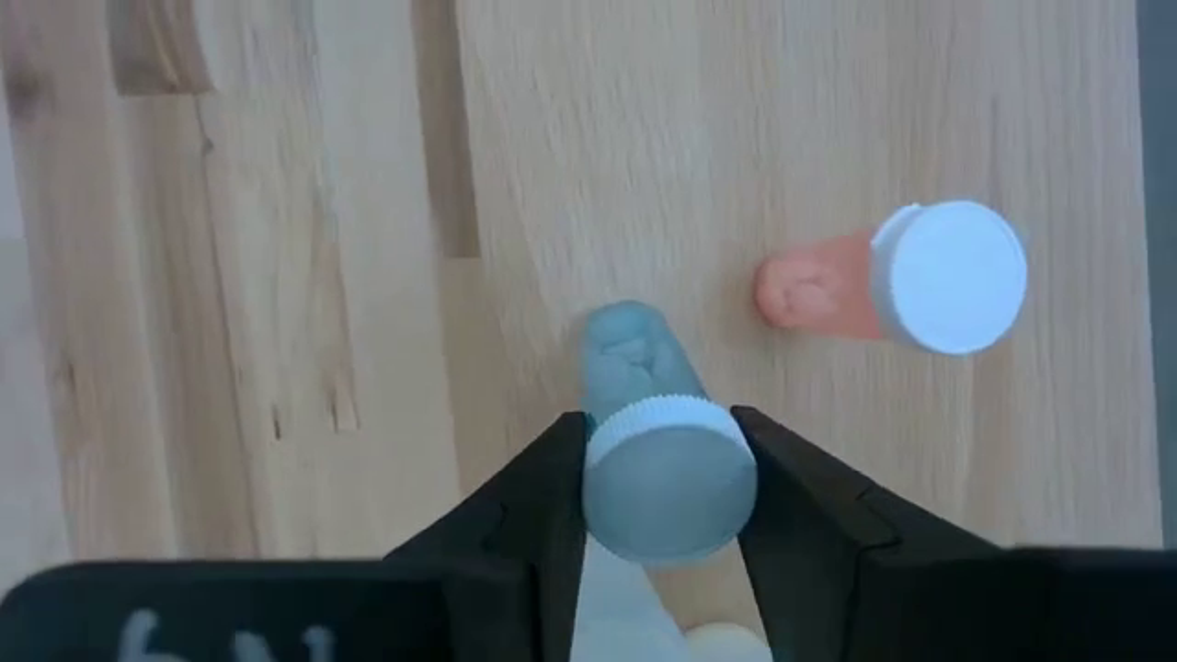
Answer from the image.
open gripper how much for the orange bottle at (891,285)? Answer in inches.
Answer: Around 0.9 inches.
how far apart the orange bottle at (891,285) and the pale-blue bottle at (640,433)
Answer in inches.
Answer: Around 2.0 inches.
